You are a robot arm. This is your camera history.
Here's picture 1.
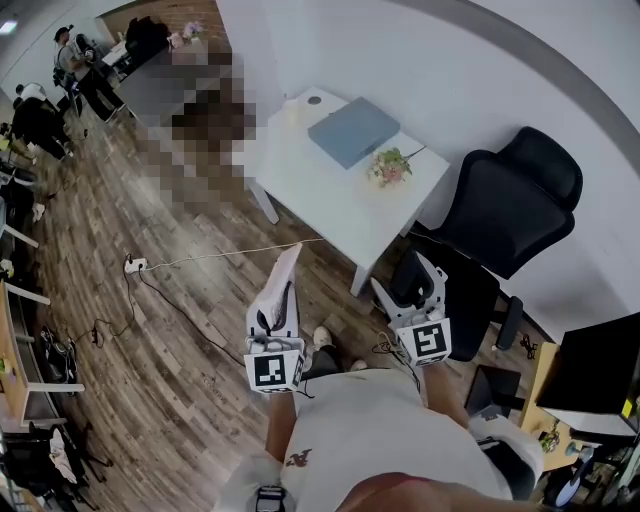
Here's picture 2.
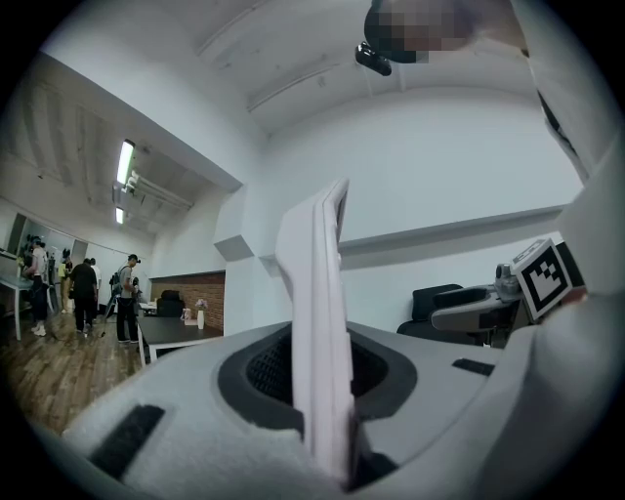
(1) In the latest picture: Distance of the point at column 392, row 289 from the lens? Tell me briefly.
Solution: 80.3 centimetres from the camera.
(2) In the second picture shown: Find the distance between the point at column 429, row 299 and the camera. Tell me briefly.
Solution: Estimated at 62.0 centimetres.
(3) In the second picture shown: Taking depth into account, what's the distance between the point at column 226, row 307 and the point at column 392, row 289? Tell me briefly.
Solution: About 131.9 centimetres, straight-line.
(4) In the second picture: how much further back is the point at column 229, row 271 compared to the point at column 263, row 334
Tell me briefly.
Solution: Roughly 114.6 centimetres.
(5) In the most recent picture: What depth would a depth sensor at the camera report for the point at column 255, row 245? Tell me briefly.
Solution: 113.6 centimetres, roughly.
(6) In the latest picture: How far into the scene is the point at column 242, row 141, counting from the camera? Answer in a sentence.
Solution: The camera is 123.1 centimetres from the point at column 242, row 141.
